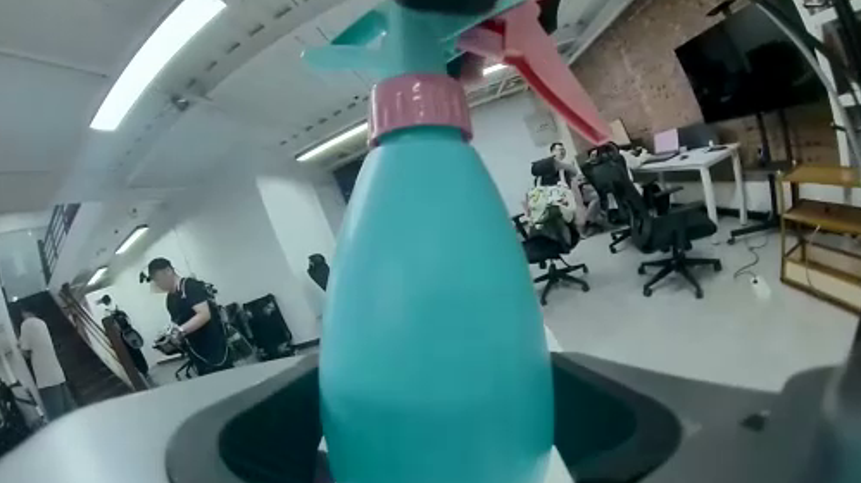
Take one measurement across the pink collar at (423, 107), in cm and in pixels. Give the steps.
Real size ≈ 2.8 cm
Edges: (372, 111), (467, 104)
Size in the image = √((467 - 372)² + (111 - 104)²) = 95 px
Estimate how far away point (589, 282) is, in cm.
244.7
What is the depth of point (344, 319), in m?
0.06
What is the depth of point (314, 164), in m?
4.94
